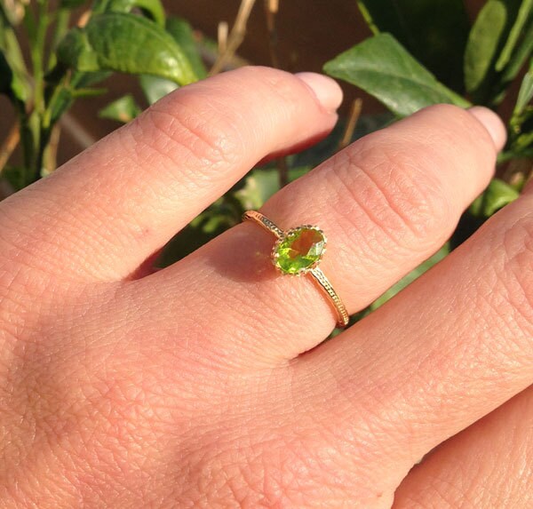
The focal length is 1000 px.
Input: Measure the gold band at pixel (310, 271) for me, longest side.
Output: 1.9 cm
